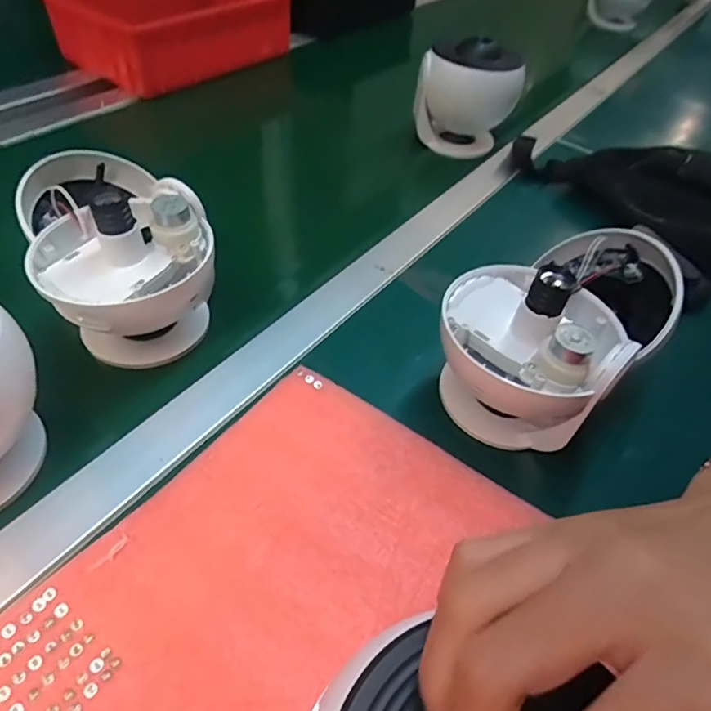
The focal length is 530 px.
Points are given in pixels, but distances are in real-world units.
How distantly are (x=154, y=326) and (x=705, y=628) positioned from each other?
329 mm

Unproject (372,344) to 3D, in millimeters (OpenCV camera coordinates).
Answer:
(15, -10, 458)

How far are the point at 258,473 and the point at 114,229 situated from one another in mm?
184

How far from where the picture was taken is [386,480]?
0.322 meters

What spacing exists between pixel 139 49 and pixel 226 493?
588 millimetres

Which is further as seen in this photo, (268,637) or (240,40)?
(240,40)

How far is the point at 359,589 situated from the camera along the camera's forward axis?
280 millimetres

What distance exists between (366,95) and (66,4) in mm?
795

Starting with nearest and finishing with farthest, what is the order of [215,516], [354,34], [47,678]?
[47,678] → [215,516] → [354,34]

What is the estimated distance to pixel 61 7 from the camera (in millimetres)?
666

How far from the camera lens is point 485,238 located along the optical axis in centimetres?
57.9

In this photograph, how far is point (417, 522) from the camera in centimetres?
30.7

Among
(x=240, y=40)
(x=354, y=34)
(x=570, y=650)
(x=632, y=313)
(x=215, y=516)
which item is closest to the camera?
(x=570, y=650)

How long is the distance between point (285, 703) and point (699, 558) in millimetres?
194

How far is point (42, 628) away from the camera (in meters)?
0.254

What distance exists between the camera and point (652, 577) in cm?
12.7

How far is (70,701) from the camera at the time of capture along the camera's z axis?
0.237 metres

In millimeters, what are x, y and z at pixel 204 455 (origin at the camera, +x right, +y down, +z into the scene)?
(-93, 62, 326)

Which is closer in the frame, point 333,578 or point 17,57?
point 333,578

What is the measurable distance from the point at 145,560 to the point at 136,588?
1.4 cm

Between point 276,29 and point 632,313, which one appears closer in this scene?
point 632,313

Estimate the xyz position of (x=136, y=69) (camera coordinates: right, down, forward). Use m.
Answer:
(-0.272, -0.357, 0.654)

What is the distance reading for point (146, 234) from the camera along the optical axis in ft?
1.199
